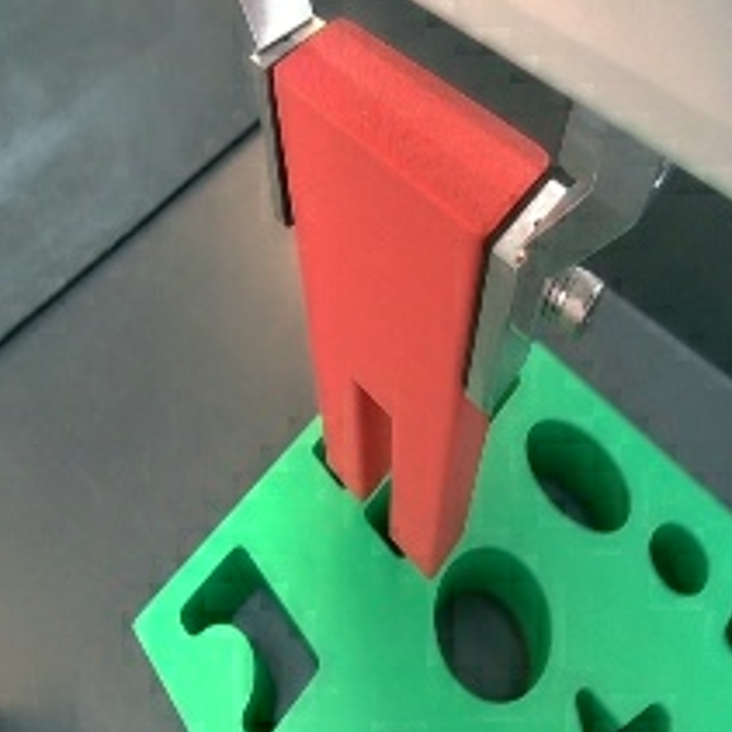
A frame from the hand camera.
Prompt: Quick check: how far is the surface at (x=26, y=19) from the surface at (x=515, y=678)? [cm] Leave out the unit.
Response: 46.6

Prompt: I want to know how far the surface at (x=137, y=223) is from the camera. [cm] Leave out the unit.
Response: 42.6

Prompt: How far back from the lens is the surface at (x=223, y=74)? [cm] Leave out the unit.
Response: 46.8

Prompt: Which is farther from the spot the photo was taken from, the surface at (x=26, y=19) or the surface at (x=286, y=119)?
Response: surface at (x=26, y=19)

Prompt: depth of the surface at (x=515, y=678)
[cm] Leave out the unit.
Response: 27.4

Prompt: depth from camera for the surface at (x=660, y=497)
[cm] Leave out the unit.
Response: 26.3

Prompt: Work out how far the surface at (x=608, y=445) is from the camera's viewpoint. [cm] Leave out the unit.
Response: 27.6

